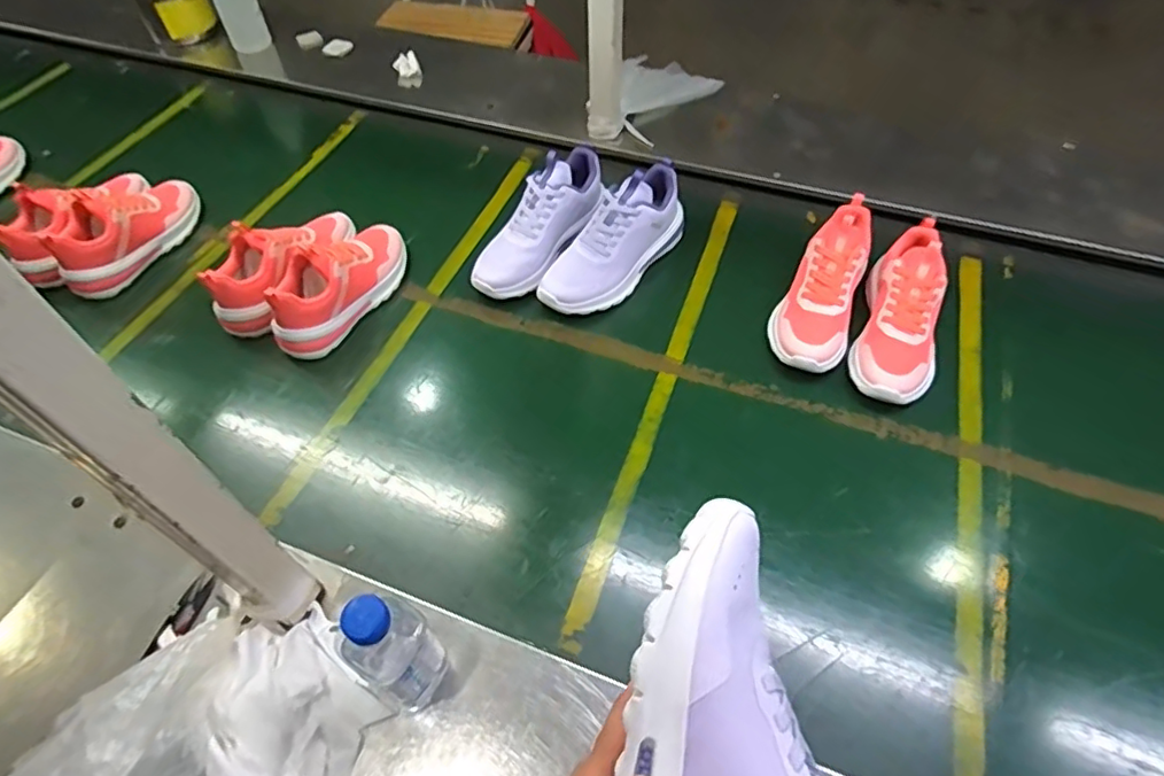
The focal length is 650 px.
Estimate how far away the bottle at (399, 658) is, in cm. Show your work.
Edges: (347, 601), (433, 696)
Actual size across the view ≈ 10.3 cm
Size in the image = √((433 - 347)² + (696 - 601)²) = 128 px
Depth = focal length × actual size / size in the image = 650 × 10.3 / 128 = 52.3 cm
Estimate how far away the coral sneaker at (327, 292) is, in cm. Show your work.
Edges: (274, 340), (394, 227)
Actual size across the view ≈ 22.0 cm
Size in the image = √((394 - 274)² + (340 - 227)²) = 165 px
Depth = focal length × actual size / size in the image = 650 × 22.0 / 165 = 86.7 cm
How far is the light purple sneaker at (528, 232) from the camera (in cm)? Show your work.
Edges: (589, 148), (496, 299)
Actual size across the view ≈ 24.9 cm
Size in the image = √((589 - 496)² + (299 - 148)²) = 177 px
Depth = focal length × actual size / size in the image = 650 × 24.9 / 177 = 91.4 cm
